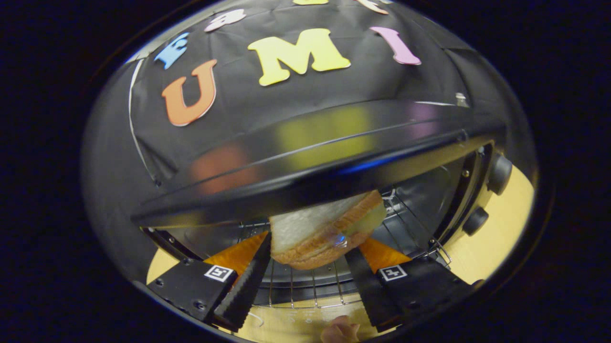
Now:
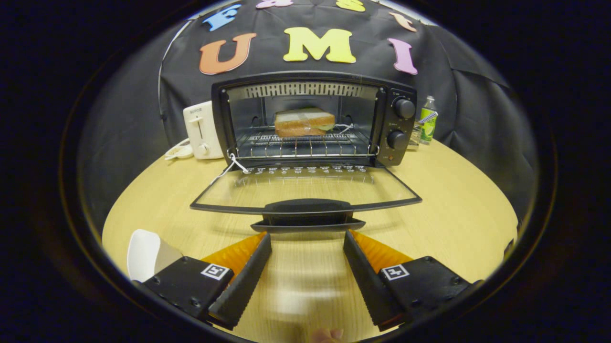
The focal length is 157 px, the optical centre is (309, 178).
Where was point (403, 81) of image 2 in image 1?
[410, 78]
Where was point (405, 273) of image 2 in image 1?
on the gripper
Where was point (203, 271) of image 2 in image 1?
on the gripper
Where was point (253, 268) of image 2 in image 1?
on the gripper
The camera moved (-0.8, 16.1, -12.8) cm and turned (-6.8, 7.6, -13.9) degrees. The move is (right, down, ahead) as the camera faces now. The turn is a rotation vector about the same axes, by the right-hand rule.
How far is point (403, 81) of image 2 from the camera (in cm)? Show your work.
Match in image 1: (410, 78)
Lens distortion: too large to triangulate
Depth ≈ 54.3 cm
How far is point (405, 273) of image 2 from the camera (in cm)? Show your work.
Match in image 1: it moves with the camera, so can't triangulate
Depth ≈ 5.8 cm
